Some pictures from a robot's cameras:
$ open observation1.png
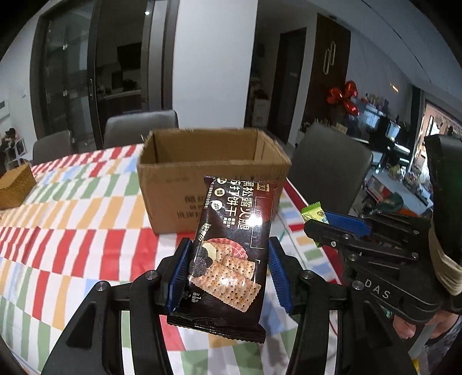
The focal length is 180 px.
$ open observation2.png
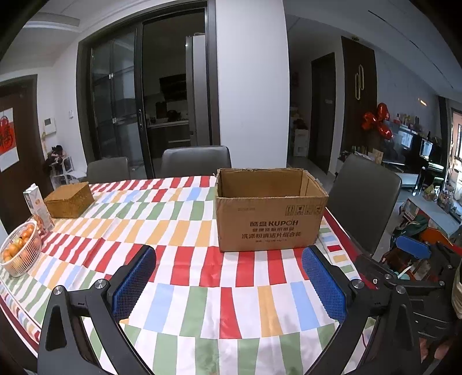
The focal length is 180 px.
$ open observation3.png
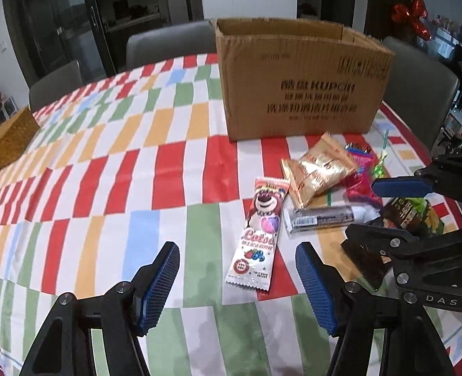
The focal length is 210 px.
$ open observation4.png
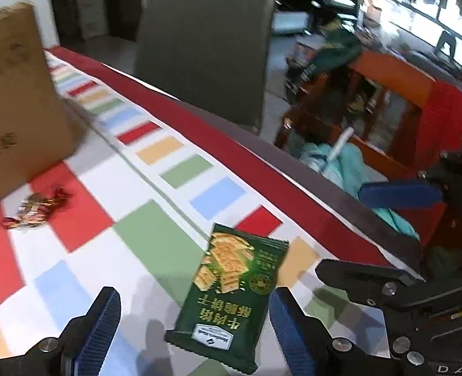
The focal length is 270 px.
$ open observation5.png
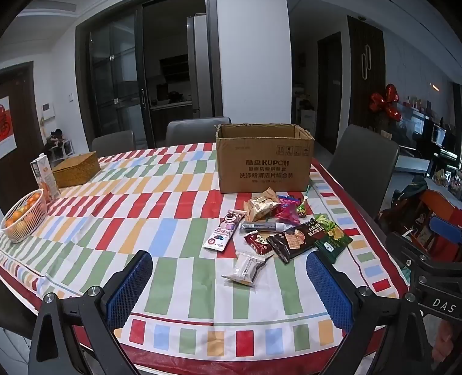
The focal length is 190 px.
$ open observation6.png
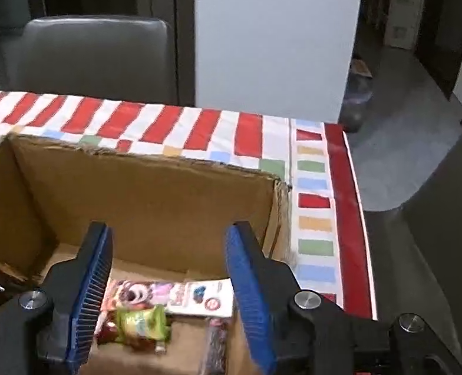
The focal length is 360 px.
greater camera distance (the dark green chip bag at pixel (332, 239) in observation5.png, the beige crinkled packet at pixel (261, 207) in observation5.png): the beige crinkled packet
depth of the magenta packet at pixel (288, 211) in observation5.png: 37.5 centimetres
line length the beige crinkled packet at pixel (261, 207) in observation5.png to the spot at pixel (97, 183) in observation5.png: 63.9 centimetres
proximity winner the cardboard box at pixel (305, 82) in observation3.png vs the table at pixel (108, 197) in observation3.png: the cardboard box
